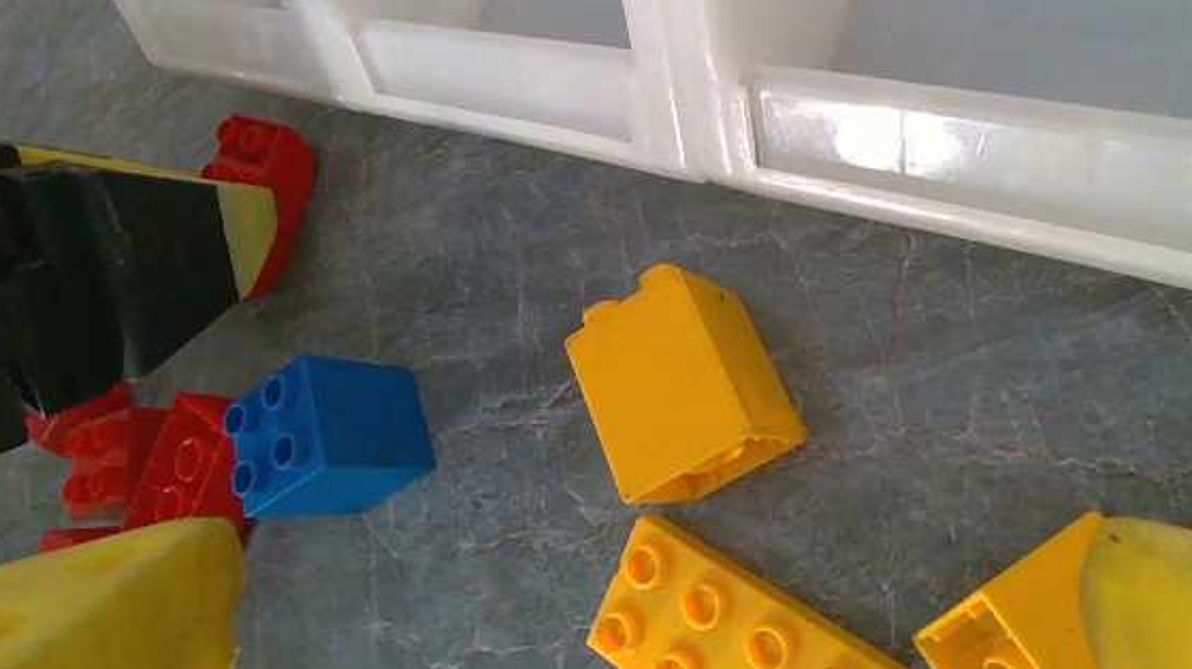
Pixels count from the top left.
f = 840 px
Planning a pinch grasp on the squarer orange brick at pixel (x=685, y=384): how wide is it (mm)? Just the number. Answer: 41
Could you work out the distance between the squarer orange brick at pixel (x=685, y=384) and the flat orange brick at pixel (x=743, y=640) (mm)? Just the number. Answer: 54
